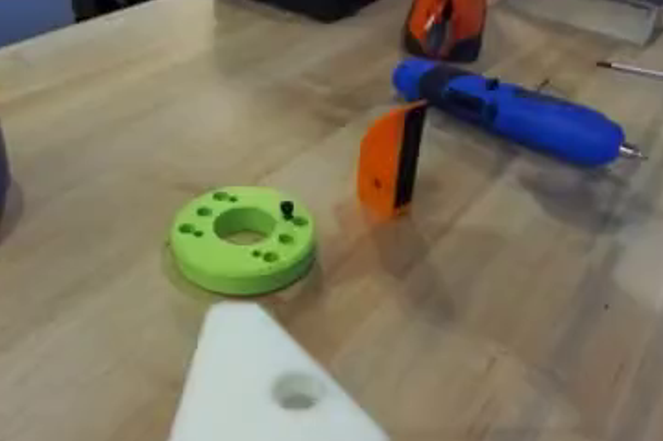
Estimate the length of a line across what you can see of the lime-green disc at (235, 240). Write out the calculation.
Actual size: about 8.4 cm
Endpoints: (170, 240), (313, 240)
Apparent size = 313 - 170 = 143 px
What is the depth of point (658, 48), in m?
0.799
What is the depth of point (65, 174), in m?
0.475
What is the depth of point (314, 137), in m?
0.551
